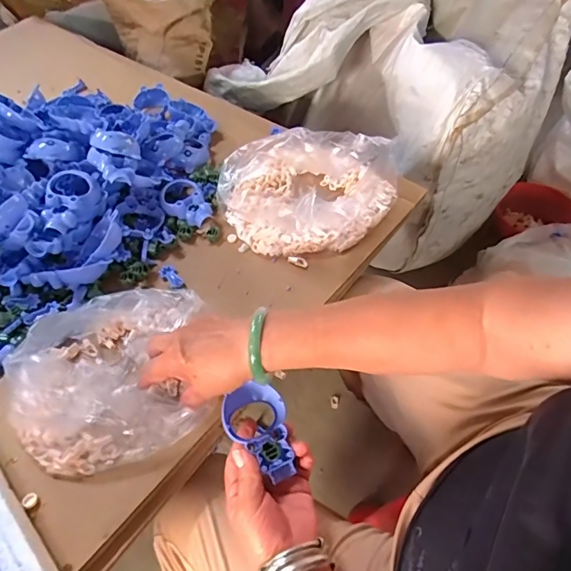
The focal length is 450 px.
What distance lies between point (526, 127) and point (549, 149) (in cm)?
34.7

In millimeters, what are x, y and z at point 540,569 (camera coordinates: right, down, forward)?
(117, 130, 212)

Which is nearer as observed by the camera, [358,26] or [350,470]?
[358,26]

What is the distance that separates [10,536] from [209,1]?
3.123ft

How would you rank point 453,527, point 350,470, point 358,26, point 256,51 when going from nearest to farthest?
point 453,527 → point 358,26 → point 350,470 → point 256,51

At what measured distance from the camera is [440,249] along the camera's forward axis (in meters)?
0.977

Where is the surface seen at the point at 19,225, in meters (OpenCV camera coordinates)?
(-0.295, -0.067, 0.500)

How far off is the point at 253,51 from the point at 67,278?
126.4cm

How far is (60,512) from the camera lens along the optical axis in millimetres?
420

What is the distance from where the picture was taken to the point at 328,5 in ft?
2.432

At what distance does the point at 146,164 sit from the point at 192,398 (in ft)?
1.179

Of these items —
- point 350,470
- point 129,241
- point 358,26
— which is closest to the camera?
point 129,241

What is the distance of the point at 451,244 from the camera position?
0.976m

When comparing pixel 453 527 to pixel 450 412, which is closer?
pixel 453 527

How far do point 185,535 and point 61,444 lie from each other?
151mm

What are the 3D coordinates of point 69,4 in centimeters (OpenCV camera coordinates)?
(-53.2, -69.3, 109.5)

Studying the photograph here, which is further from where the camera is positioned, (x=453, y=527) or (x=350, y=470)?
(x=350, y=470)

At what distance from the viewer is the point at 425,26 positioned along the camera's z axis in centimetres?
76.9

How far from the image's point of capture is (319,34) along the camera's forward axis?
0.774 meters

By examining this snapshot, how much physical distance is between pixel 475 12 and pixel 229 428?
80.5 cm

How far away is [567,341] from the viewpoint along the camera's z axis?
287 mm

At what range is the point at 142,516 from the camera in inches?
16.90

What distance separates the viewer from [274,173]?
2.112ft
